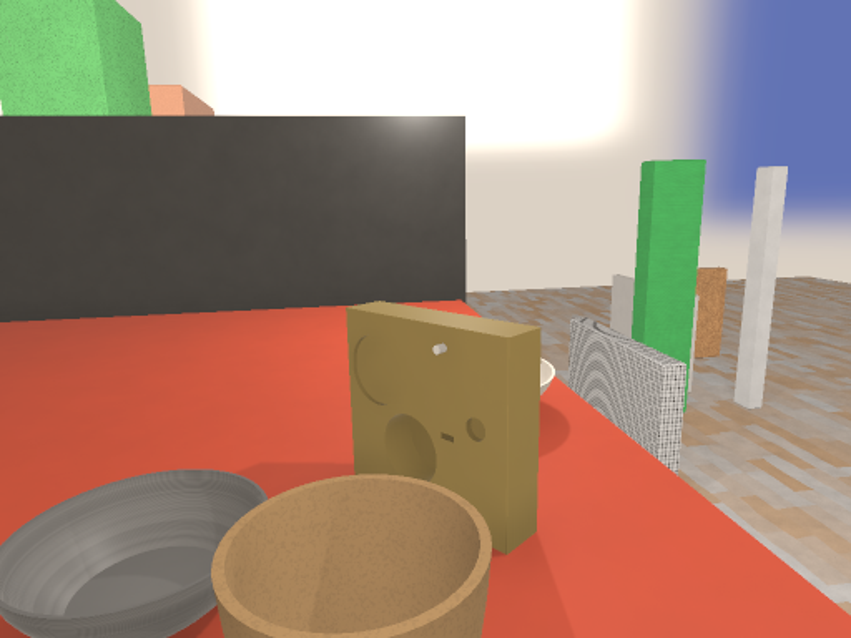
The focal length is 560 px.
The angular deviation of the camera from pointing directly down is 78°.
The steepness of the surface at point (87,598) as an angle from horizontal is 0°.
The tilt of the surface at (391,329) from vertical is 1°.
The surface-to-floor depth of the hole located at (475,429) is 5 millimeters.
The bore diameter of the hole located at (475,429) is 16 millimeters.
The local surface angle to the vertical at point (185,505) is 34°.
